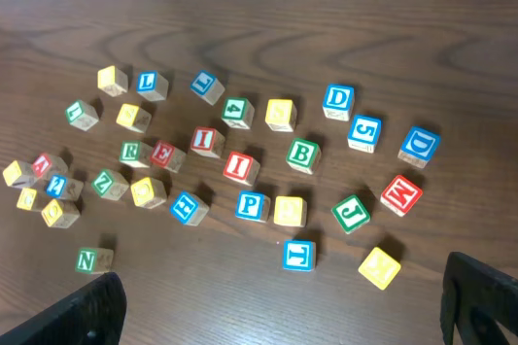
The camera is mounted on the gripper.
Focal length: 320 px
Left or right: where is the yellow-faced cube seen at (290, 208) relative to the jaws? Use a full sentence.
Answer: In this image, the yellow-faced cube seen at (290, 208) sits on the gripper's right.
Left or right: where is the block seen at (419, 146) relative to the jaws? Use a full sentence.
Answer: In this image, the block seen at (419, 146) sits on the gripper's right.
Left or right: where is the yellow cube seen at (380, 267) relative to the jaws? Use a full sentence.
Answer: In this image, the yellow cube seen at (380, 267) sits on the gripper's right.
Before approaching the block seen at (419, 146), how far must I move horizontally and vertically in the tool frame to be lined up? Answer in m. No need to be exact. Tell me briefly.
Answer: Move 0.15 meters right and 0.04 meters down.
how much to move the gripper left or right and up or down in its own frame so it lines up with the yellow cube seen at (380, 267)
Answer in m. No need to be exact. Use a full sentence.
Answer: It's 0.10 meters right and 0.14 meters down in the gripper's frame.
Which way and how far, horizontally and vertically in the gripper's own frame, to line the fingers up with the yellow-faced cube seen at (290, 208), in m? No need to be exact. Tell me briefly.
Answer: You'd move 0.02 meters right and 0.11 meters down.
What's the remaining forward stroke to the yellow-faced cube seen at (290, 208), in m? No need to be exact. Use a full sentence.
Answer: In the gripper's forward direction, the gap from the tips to the yellow-faced cube seen at (290, 208) measures 0.23 meters.
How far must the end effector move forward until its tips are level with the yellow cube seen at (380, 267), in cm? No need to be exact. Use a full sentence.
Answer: The approach depth from the fingertips to the yellow cube seen at (380, 267) is about 17 centimeters.
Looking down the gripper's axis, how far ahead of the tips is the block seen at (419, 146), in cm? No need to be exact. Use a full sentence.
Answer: The approach depth from the fingertips to the block seen at (419, 146) is about 24 centimeters.
